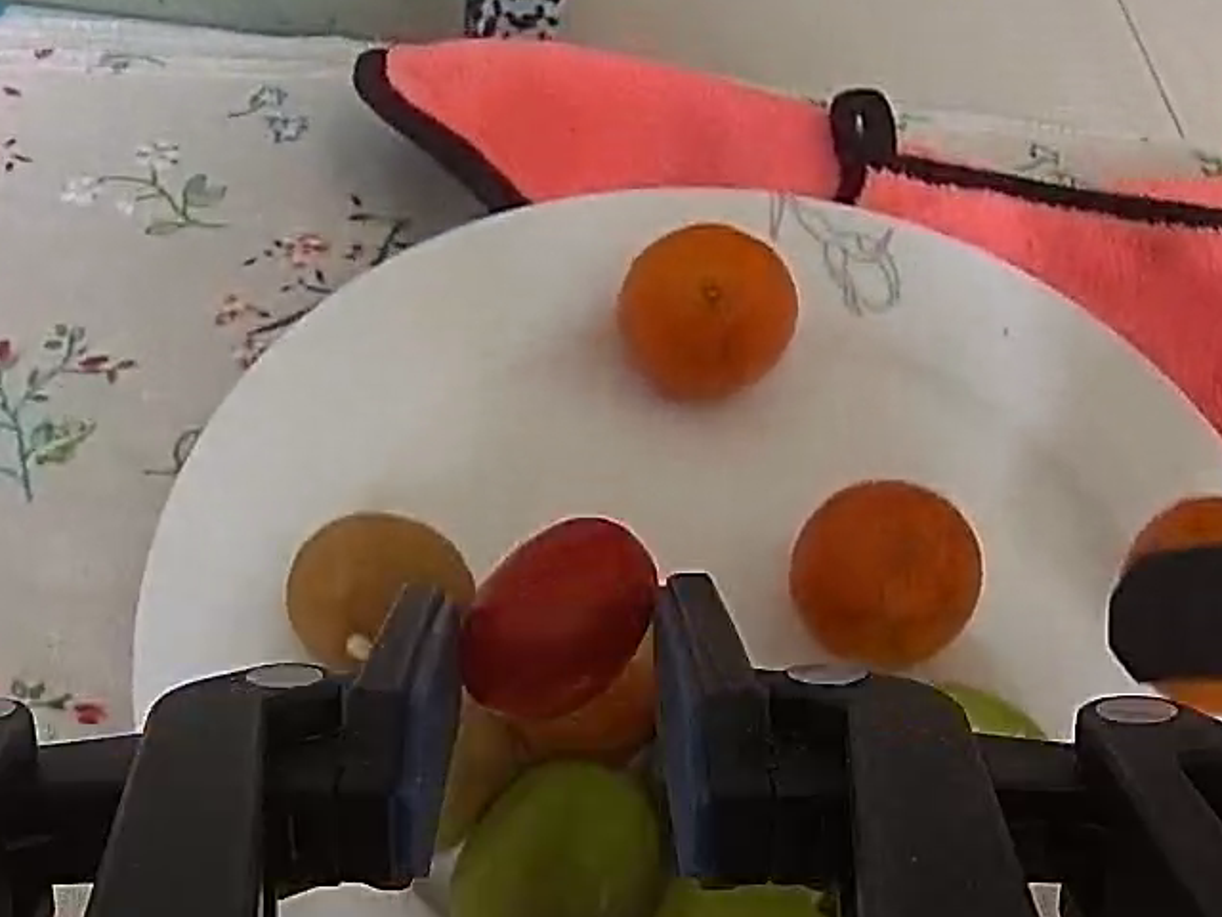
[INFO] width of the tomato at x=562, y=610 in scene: 17 millimetres
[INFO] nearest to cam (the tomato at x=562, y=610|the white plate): The tomato
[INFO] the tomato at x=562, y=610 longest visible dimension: 25 millimetres
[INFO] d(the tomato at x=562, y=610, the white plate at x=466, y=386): 119 millimetres
